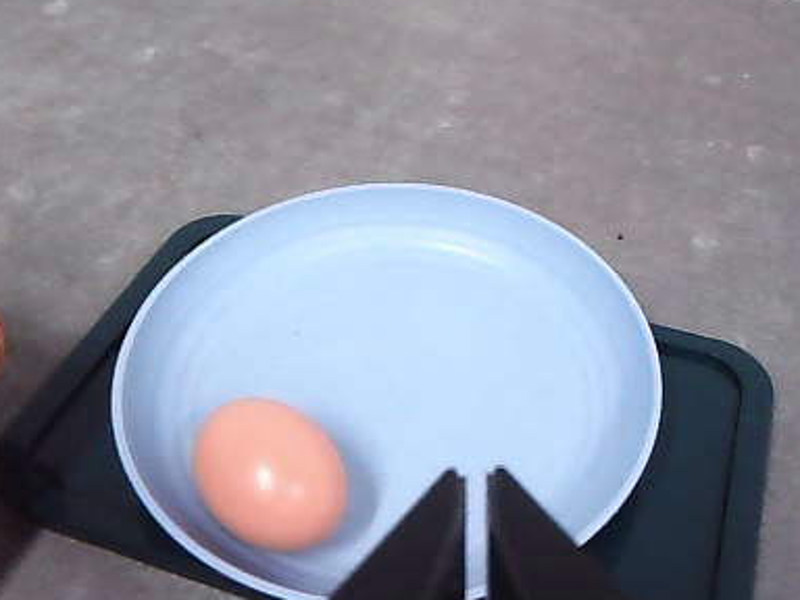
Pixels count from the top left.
Operator: How much is the width of the egg at (271, 480), in centimetres?
Robot: 5.5 cm
Operator: Given the plate at (438, 323) and the tray at (678, 544), return the one farther from the camera.
Robot: the plate
